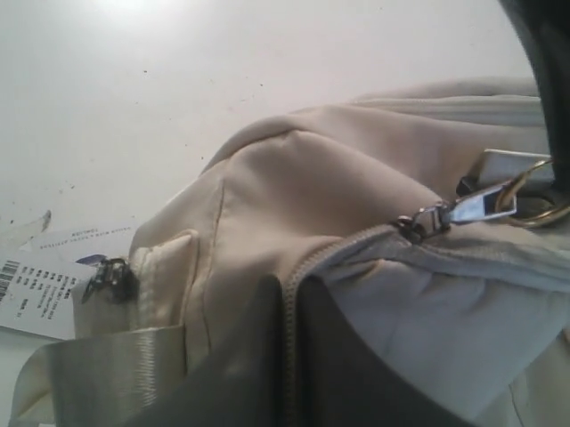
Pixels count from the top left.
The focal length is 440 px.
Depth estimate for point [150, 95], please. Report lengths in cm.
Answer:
36.9 cm
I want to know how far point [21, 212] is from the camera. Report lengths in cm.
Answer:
29.9 cm
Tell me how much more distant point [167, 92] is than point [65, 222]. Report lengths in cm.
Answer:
7.4 cm
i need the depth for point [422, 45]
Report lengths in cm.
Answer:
48.6 cm
